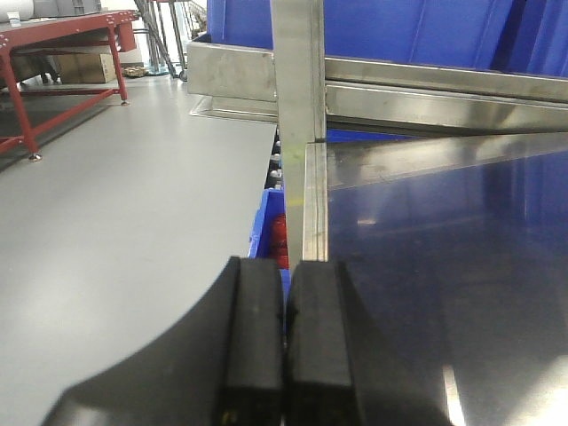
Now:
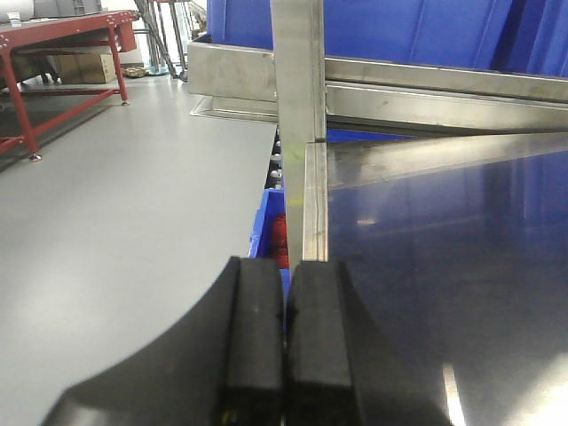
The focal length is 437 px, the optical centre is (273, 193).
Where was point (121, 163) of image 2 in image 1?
[120, 163]
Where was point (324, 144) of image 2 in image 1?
[324, 144]
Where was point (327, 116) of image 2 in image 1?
[327, 116]
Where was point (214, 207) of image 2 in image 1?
[213, 207]
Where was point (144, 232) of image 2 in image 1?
[143, 232]
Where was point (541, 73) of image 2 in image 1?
[542, 73]
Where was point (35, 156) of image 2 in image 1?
[35, 156]
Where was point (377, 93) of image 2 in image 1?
[378, 93]
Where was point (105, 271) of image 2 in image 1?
[104, 271]
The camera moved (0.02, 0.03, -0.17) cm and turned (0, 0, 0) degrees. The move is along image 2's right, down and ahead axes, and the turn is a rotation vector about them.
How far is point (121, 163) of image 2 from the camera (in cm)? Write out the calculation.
Match in image 1: (120, 163)
Lens distortion: small
With the camera's turn undone = (120, 163) rotated by (0, 0, 0) degrees = (120, 163)
Disparity in x = 120 - 121 = -1 px, too small to triangulate
Depth by eye: about 227.8 cm
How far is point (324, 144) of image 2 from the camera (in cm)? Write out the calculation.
Match in image 1: (324, 144)
Lens distortion: small
With the camera's turn undone = (324, 144) rotated by (0, 0, 0) degrees = (324, 144)
Disparity in x = 324 - 324 = 0 px, too small to triangulate
Depth by eye: about 57.3 cm
